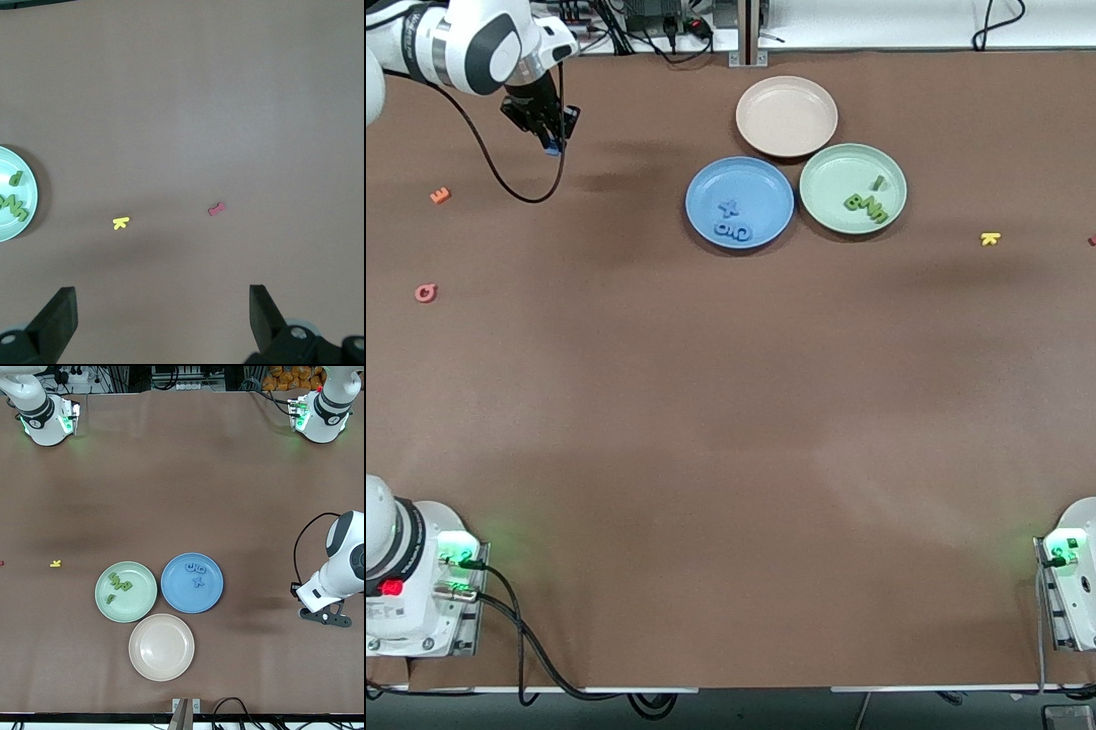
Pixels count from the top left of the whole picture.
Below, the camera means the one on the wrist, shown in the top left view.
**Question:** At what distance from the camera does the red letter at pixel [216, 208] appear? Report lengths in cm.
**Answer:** 60.5 centimetres

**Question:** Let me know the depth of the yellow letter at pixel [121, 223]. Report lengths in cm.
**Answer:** 60.2 centimetres

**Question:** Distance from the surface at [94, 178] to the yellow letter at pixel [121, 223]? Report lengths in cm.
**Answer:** 10.7 centimetres

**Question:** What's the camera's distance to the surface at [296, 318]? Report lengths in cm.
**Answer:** 63.0 centimetres

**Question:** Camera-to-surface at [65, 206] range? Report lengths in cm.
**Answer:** 60.8 centimetres

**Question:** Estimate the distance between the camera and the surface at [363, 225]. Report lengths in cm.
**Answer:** 61.8 centimetres

